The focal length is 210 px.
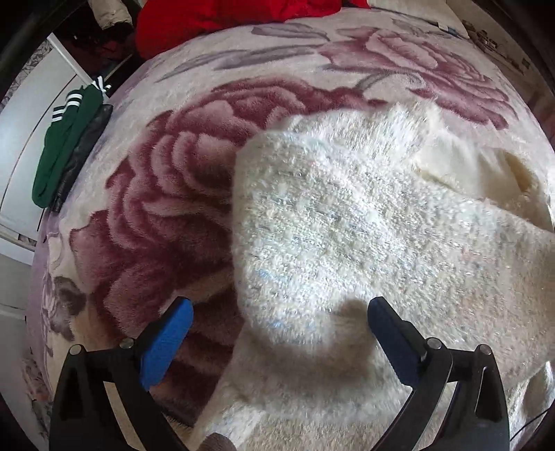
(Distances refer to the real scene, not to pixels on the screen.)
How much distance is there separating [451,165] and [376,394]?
0.221m

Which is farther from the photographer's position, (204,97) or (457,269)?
(204,97)

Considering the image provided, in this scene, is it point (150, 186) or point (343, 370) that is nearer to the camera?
point (343, 370)

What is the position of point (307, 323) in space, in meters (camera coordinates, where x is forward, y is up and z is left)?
(0.105, -0.047, -0.016)

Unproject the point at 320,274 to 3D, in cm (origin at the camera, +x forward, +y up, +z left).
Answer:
(11.4, -2.2, -2.4)

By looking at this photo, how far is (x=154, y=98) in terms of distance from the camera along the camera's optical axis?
315 mm

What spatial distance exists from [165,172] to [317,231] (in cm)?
18.3

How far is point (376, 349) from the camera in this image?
0.096 m

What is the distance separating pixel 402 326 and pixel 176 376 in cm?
16.1

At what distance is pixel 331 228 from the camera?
118 mm

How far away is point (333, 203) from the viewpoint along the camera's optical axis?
11.6cm

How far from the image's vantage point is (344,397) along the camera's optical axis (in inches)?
3.43

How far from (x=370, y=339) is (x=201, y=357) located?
11.7cm

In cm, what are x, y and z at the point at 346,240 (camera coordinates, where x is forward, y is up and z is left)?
(11.7, -0.3, -3.9)

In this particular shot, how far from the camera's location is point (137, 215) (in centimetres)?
18.7

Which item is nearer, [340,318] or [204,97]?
[340,318]

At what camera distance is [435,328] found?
9.7 centimetres

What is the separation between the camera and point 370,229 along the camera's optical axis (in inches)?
4.55

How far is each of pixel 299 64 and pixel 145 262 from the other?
35.2 centimetres

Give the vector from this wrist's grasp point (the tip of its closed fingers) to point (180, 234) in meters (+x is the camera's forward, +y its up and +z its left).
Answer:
(0.040, 0.035, 0.085)

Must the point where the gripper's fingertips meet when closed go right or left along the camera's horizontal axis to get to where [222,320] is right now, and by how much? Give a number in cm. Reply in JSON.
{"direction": "left", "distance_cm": 4.0}

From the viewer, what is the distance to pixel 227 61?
310mm

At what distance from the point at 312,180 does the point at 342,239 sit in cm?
3.8

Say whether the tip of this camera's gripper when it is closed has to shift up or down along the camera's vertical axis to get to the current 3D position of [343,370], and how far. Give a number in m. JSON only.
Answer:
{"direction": "down", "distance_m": 0.039}

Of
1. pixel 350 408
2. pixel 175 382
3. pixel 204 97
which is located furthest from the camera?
pixel 204 97

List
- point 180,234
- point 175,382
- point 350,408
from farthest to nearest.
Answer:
point 180,234, point 175,382, point 350,408

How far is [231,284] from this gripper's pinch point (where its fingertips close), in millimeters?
39
